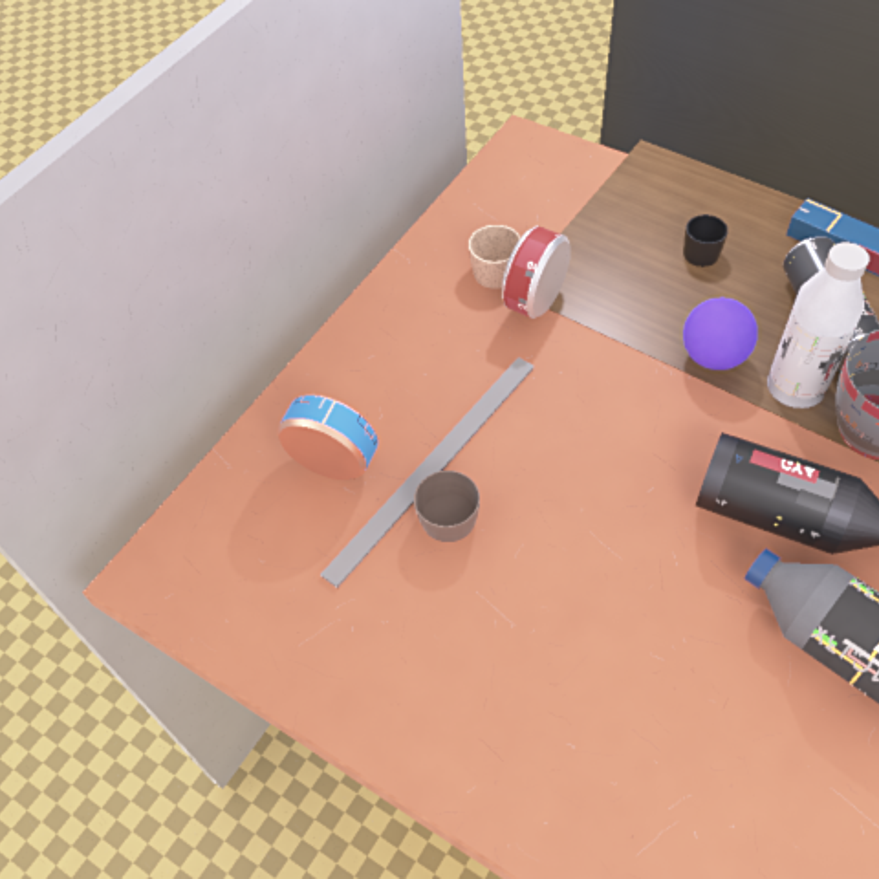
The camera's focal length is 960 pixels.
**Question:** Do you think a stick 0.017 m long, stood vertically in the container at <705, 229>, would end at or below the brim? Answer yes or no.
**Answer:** Yes.

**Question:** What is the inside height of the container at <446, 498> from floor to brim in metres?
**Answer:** 0.031 m.

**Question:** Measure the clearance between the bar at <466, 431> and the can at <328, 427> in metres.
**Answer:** 0.032 m.

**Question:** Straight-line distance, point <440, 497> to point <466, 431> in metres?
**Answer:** 0.073 m.

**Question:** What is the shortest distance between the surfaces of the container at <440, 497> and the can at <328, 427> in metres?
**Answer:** 0.049 m.

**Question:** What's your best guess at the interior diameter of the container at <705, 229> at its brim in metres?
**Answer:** 0.039 m.

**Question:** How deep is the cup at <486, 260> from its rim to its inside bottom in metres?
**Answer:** 0.036 m.

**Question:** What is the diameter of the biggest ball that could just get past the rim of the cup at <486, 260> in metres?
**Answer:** 0.050 m.

